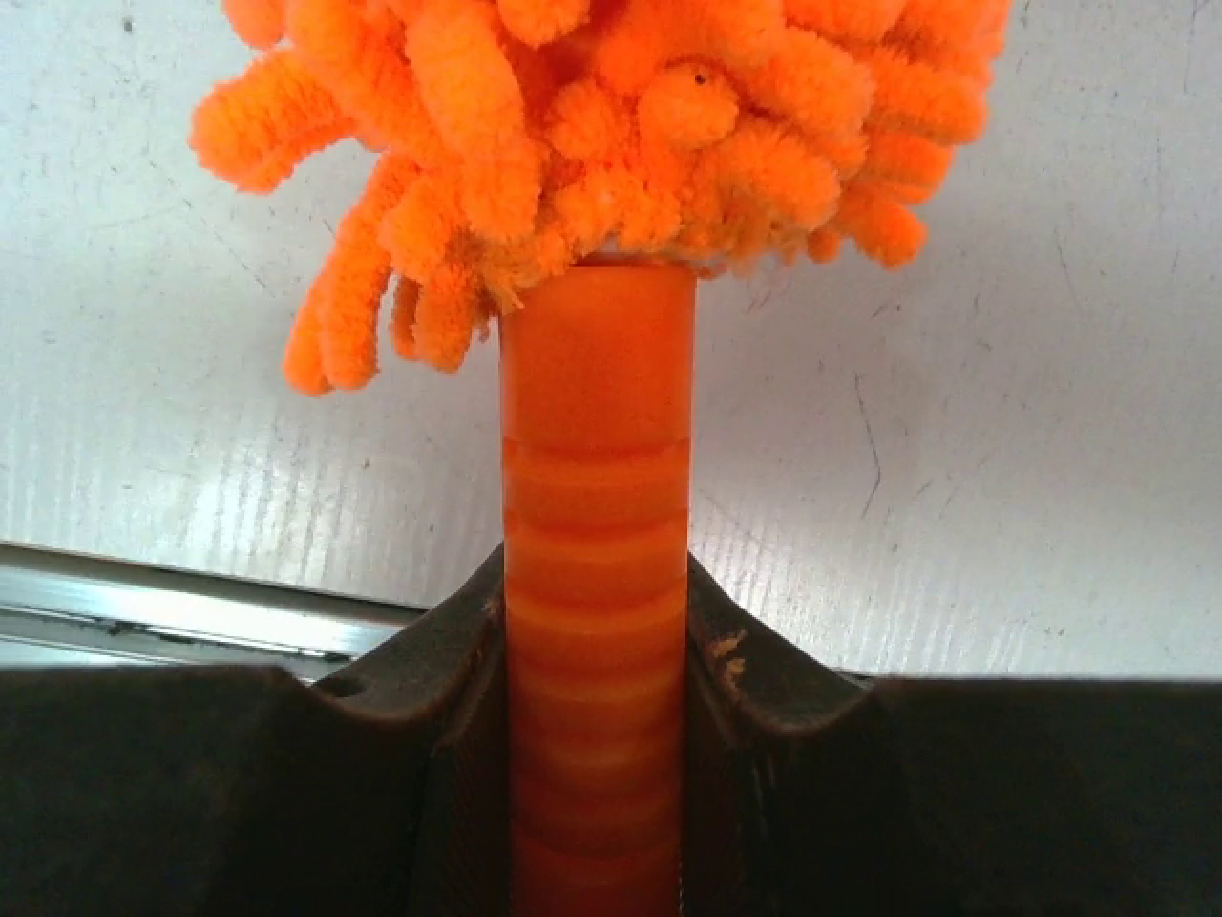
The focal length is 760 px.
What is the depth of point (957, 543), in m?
0.202
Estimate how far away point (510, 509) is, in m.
0.096
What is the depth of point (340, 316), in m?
0.081
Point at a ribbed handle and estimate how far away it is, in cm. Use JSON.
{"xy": [596, 352], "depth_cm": 8.7}
